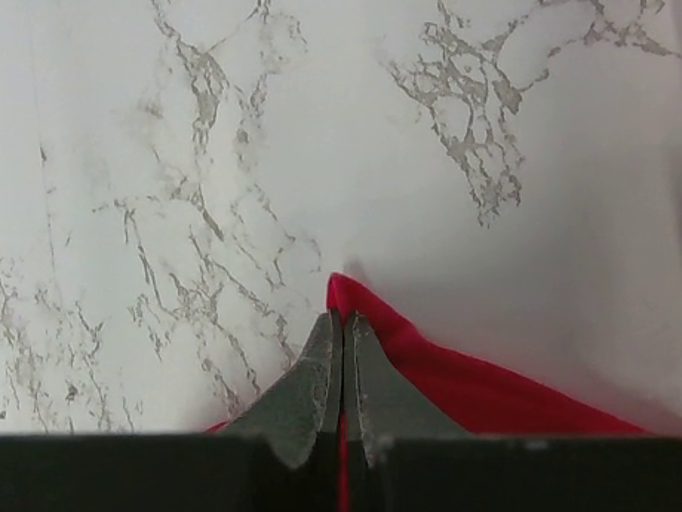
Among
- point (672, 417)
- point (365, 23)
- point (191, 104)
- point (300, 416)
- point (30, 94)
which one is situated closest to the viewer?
point (300, 416)

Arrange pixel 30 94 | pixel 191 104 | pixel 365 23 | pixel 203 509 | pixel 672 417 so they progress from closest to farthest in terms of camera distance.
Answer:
pixel 203 509 → pixel 672 417 → pixel 365 23 → pixel 191 104 → pixel 30 94

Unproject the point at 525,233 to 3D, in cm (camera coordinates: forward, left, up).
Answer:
(13.8, -4.4, 0.5)

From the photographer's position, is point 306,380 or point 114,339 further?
point 114,339

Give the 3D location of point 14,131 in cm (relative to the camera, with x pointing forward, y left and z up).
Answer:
(21.0, 11.8, 4.5)

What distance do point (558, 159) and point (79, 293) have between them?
157 millimetres

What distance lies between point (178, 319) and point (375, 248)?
6.9 cm

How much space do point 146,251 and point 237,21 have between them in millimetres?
76

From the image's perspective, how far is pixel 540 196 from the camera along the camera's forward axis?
0.448ft

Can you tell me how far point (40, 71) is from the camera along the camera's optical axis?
0.205m

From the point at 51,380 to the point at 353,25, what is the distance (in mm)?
156

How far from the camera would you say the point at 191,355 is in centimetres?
17.9

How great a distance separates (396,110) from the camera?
0.151 metres

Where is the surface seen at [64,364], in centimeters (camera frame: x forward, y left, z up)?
(20.1, 9.5, -3.7)

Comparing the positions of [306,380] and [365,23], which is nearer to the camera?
[306,380]

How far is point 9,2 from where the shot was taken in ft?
0.692

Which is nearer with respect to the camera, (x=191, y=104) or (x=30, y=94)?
(x=191, y=104)

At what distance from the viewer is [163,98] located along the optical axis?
0.182 meters

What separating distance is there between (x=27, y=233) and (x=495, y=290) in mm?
165

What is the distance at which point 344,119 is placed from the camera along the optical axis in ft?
0.515

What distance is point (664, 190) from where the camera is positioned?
0.126 meters

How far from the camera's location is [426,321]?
0.148 m

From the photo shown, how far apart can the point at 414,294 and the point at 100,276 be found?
0.108 meters
